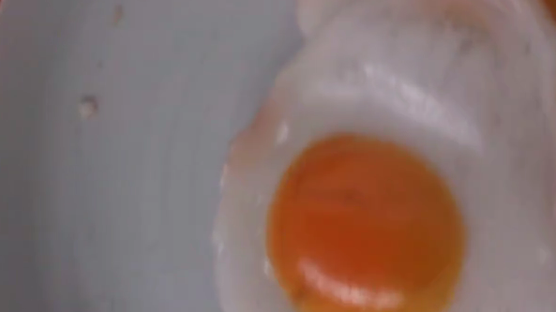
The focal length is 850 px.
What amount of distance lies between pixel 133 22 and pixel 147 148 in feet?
0.096

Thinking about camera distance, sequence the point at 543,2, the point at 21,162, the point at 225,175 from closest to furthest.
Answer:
the point at 543,2, the point at 225,175, the point at 21,162

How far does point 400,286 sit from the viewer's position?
15.4cm

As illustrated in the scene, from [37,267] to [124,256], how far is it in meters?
0.023

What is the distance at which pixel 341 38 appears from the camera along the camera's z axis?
0.539 feet

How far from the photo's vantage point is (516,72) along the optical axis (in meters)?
0.150

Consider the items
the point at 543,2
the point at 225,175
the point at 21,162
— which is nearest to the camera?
the point at 543,2

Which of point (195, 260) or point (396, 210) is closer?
point (396, 210)

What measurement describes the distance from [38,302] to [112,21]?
7.0cm

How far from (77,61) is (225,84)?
0.130 feet

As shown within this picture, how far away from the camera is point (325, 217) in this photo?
15.9 centimetres

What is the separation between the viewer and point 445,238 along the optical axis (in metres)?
0.153

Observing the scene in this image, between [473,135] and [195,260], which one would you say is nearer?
[473,135]

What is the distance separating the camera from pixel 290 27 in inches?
6.91

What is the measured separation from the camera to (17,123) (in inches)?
7.87

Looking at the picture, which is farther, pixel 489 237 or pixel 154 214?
pixel 154 214

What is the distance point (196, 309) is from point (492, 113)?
78mm

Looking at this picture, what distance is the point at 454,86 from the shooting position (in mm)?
153

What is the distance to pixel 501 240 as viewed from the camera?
0.152m

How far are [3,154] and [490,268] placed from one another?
11.5 centimetres

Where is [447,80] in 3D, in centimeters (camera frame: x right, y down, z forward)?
(3.0, -1.3, 15.4)

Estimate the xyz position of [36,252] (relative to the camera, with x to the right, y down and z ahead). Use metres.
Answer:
(-0.058, 0.023, 0.201)

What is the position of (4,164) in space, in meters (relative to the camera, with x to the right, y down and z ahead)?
(-0.066, 0.002, 0.200)
